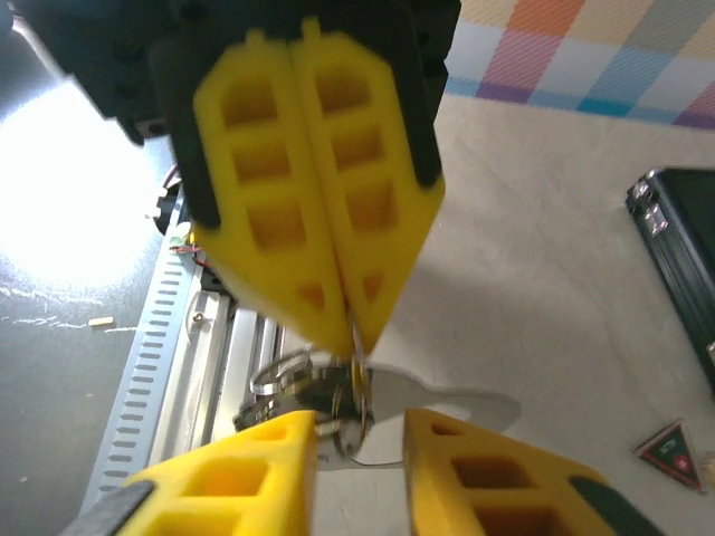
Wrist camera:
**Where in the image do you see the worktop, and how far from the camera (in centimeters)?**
(536, 280), 50 centimeters

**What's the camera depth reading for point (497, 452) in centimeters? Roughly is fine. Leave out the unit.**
7

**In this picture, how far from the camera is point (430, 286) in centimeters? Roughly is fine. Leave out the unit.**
48

